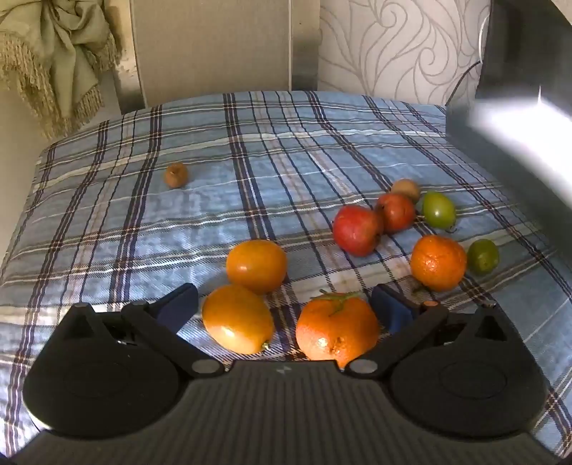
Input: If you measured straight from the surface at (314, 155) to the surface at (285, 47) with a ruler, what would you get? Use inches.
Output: 11.3 in.
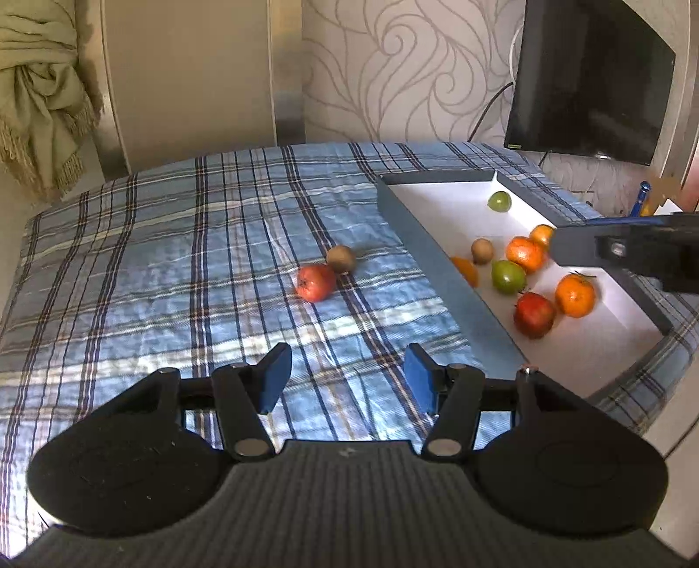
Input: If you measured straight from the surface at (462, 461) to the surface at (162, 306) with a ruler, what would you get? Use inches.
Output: 10.5 in.
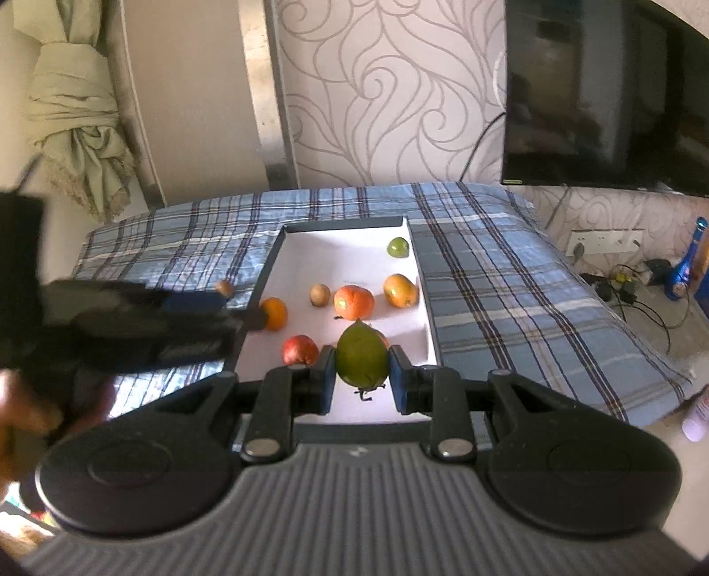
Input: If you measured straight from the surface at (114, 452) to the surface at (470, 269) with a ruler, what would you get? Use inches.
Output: 15.8 in.
